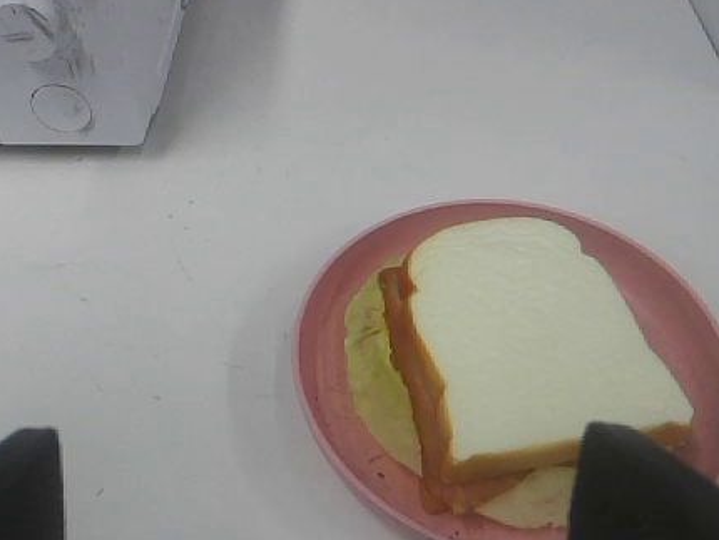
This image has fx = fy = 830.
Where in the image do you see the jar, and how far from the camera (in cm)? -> I don't see the jar anywhere in the frame.
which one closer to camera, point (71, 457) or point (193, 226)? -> Should be point (71, 457).
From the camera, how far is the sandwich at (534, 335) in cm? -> Around 39.0 centimetres.
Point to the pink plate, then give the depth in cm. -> (686, 318), 43.3 centimetres
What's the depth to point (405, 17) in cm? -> 65.6 centimetres or so.
